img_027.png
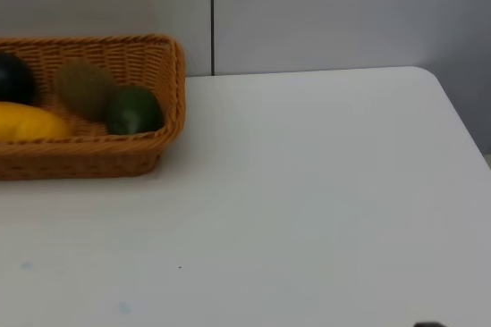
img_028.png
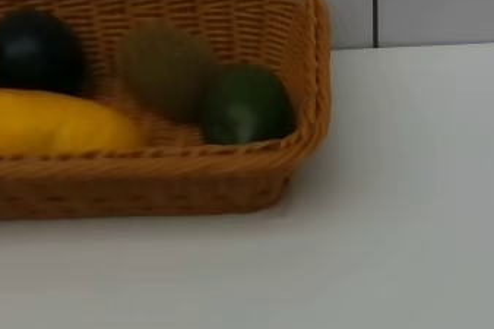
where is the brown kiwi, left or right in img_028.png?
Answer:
left
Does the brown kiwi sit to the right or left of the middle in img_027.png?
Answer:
left
